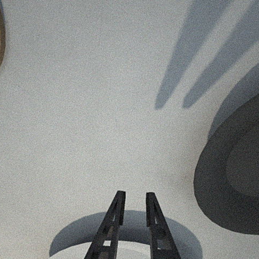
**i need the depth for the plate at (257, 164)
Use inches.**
approx. 5.2 inches

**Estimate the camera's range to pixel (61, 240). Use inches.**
approx. 7.2 inches

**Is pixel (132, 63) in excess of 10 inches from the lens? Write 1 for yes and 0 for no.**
0

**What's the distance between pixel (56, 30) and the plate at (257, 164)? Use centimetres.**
approx. 18.0 centimetres

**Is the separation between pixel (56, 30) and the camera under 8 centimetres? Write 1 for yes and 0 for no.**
0

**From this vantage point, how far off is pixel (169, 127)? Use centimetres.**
approx. 12.4 centimetres

